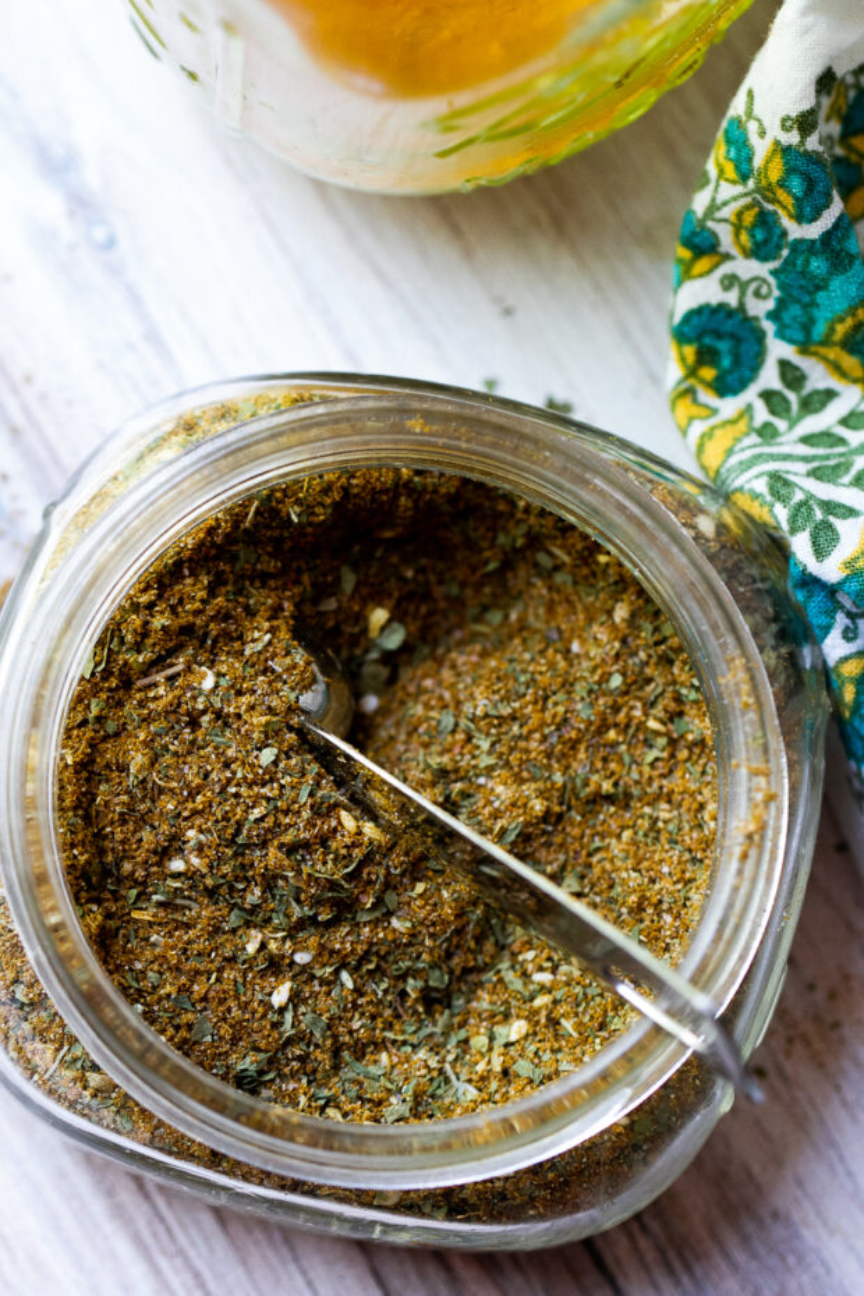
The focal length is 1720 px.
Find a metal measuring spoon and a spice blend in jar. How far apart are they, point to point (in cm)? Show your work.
Metal measuring spoon: at (517, 885), depth ≈ 18.0 cm
Spice blend in jar: at (438, 708), depth ≈ 19.7 cm
Difference across the image ≈ 2.0 cm
Depth difference = 19.7 - 18.0 = 1.7 cm
Straight-line distance = √(difference across the image² + depth difference²) = √(2.0² + 1.7²) = 2.6 cm
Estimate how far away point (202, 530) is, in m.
0.183
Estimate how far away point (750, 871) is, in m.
0.177
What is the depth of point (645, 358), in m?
0.211
